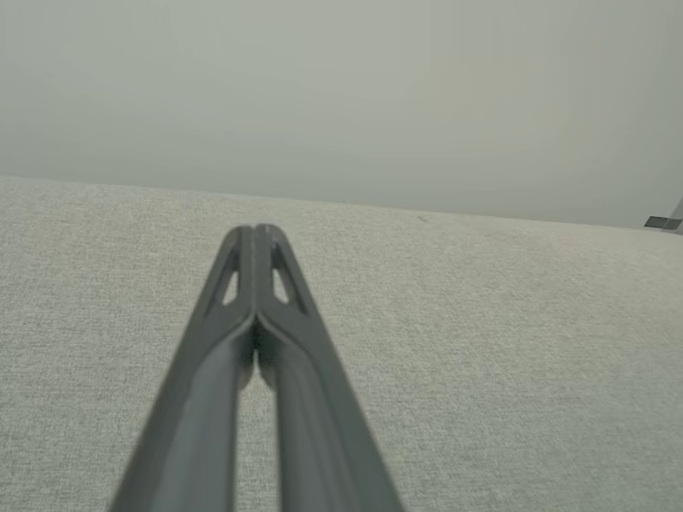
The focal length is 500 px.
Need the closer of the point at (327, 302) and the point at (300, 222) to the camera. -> the point at (327, 302)
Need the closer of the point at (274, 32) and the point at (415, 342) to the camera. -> the point at (415, 342)
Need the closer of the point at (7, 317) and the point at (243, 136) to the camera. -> the point at (7, 317)
